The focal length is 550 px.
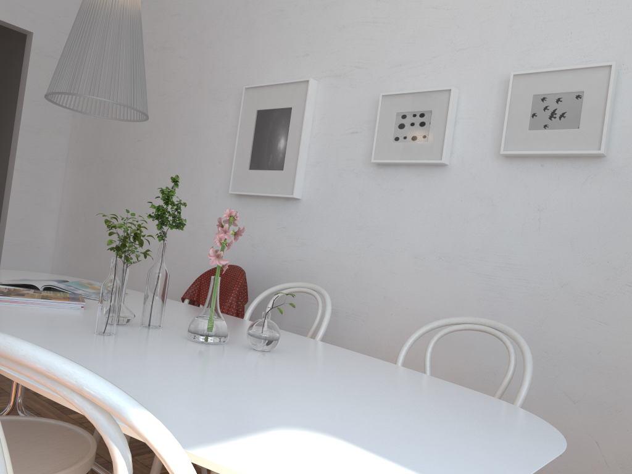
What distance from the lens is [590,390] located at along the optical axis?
1.61 m

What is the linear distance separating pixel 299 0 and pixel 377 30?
20.1 inches

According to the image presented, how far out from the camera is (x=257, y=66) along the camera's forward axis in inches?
105

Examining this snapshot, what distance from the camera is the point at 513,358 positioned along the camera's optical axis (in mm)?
1366

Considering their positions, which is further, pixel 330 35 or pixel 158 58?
pixel 158 58

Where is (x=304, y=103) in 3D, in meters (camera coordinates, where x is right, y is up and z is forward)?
(-0.05, 0.62, 2.39)

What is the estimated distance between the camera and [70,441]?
130 cm

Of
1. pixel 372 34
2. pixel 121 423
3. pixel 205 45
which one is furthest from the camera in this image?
pixel 205 45

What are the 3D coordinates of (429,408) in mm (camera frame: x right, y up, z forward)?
(219, -311, 1051)

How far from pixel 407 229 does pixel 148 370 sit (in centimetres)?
125

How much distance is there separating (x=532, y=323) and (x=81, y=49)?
1.65 metres

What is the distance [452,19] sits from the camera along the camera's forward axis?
6.62 ft

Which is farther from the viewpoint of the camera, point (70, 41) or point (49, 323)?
point (70, 41)

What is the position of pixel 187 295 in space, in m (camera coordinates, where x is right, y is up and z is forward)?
(-0.58, -0.22, 2.46)

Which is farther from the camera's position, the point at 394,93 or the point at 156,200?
the point at 156,200

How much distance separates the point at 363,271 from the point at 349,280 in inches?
3.0

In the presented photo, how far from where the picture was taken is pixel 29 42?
11.9 ft

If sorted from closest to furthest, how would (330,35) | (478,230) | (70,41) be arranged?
(70,41) → (478,230) → (330,35)

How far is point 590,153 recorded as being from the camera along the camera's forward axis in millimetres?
1632

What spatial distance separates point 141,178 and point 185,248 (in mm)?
623

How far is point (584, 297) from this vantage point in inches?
64.9

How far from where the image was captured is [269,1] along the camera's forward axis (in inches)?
105

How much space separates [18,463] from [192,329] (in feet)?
1.50
